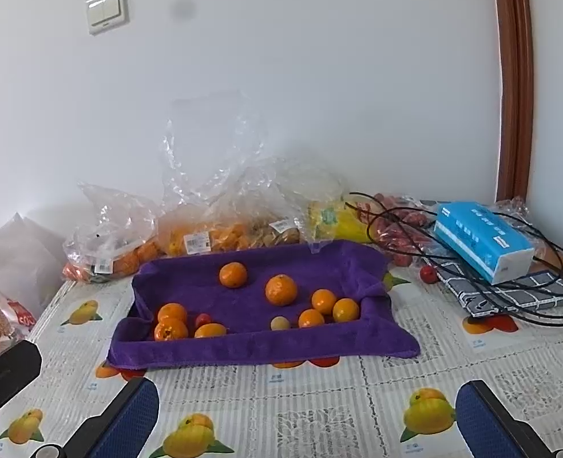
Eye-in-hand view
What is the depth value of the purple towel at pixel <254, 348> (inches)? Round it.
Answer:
15 in
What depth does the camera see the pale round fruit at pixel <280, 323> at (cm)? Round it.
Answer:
42 cm
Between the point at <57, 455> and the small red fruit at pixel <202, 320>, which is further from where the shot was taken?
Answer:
the small red fruit at pixel <202, 320>
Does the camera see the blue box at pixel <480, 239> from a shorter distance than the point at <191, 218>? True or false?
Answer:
true
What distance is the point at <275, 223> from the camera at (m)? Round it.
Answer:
0.63 m
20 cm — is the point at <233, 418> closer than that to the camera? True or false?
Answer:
false
